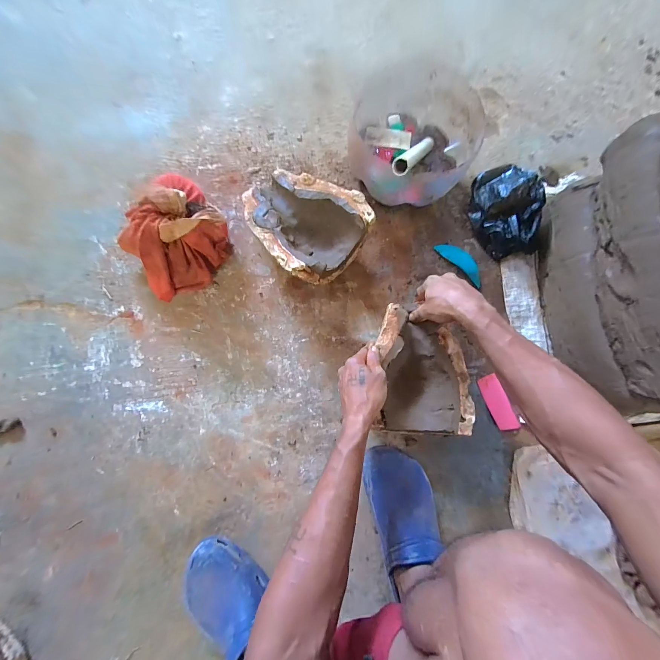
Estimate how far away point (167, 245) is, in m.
0.452
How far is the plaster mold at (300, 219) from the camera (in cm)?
55.7
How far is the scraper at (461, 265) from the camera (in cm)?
60.5
